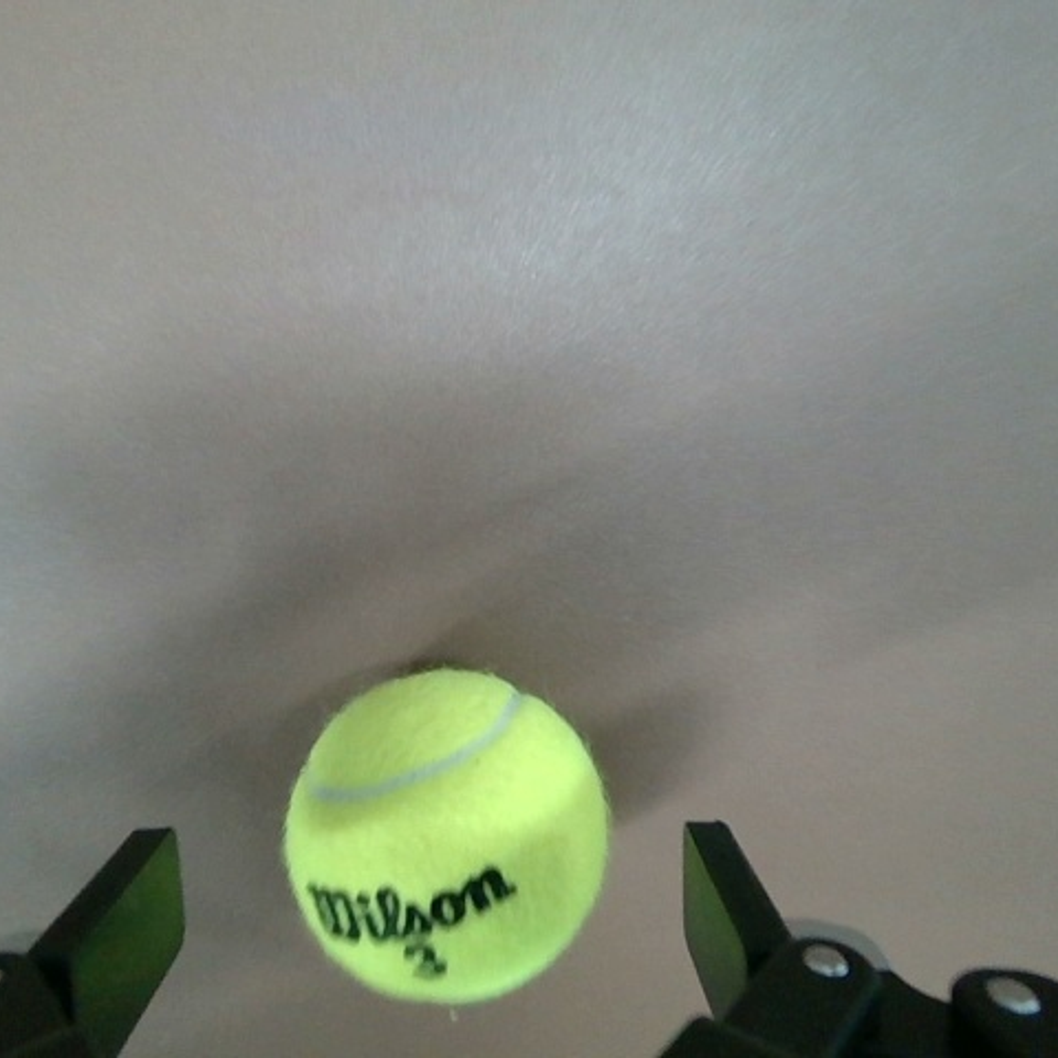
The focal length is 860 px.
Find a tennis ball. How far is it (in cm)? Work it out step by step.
Position in the image: (448, 803)
Endpoints: (372, 989), (520, 693)
Apparent span = √((520 − 372)² + (989 − 693)²) = 331 px
Actual span ≈ 6.5 cm
Depth = focal length × actual span ÷ apparent span = 860 × 6.5 ÷ 331 = 16.9 cm
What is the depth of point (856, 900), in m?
0.234
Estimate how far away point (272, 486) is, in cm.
20.2
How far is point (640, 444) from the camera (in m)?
0.203
